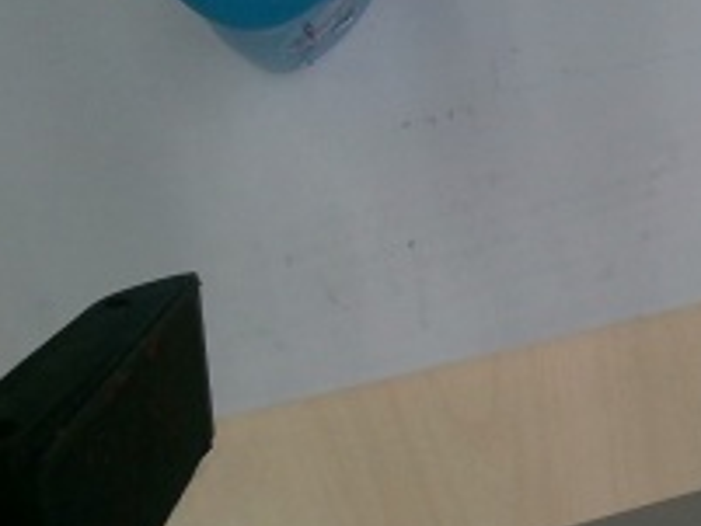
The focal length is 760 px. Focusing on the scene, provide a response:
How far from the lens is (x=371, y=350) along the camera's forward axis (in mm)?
368

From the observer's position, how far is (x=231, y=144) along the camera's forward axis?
34.9 centimetres

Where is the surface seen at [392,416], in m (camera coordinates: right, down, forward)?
(0.022, 0.077, 0.382)

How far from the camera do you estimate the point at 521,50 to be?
0.341 meters

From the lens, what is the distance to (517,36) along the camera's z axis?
0.340 metres

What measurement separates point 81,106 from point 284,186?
0.092 m

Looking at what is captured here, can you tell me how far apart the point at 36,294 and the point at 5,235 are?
29 mm

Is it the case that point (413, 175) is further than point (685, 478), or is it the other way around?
point (685, 478)

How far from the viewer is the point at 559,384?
1.248 feet

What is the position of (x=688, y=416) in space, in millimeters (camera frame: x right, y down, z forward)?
(182, 83, 387)

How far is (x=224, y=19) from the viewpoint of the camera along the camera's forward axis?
0.189m

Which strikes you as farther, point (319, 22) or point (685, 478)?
point (685, 478)

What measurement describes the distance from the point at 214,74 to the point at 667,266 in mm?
233

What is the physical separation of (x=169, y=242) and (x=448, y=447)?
17.1 cm

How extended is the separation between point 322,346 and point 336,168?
8.5 cm

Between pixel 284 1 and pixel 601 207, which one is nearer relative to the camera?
pixel 284 1

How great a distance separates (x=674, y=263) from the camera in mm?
362

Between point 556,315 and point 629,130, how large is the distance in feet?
0.316

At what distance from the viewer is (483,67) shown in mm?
342

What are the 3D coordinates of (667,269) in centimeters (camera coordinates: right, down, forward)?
(15.9, 0.3, 36.3)

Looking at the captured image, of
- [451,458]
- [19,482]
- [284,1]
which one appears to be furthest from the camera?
[451,458]

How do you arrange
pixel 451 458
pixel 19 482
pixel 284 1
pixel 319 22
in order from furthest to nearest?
pixel 451 458, pixel 319 22, pixel 284 1, pixel 19 482

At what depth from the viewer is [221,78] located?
343 mm
